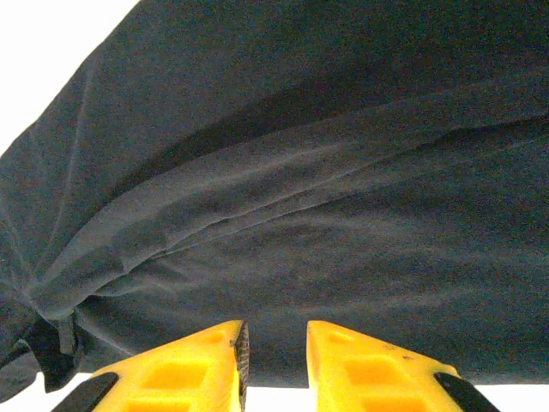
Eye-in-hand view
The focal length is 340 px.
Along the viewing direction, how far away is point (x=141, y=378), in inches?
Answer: 2.5 inches.
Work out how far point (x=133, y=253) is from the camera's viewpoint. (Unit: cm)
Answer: 22.2 centimeters.
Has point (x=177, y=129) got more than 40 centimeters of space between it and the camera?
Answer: No.
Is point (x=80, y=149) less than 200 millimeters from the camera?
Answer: No.
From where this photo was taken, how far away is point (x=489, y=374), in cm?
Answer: 14.8 centimeters.
